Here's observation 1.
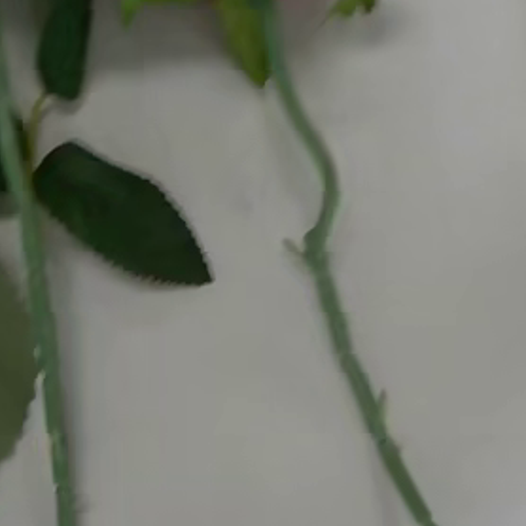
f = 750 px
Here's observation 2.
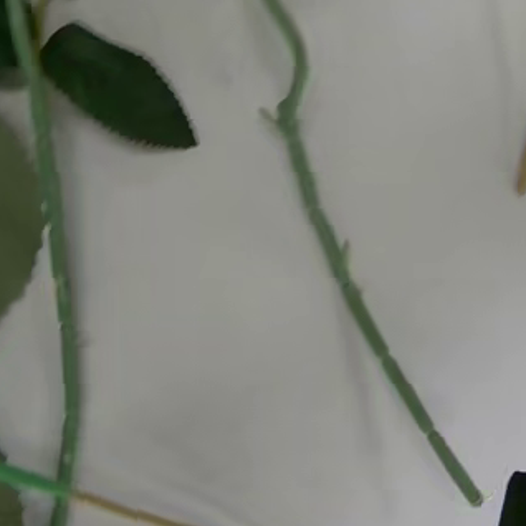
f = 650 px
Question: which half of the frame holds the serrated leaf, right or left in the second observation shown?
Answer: Left.

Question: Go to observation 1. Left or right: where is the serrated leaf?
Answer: Left.

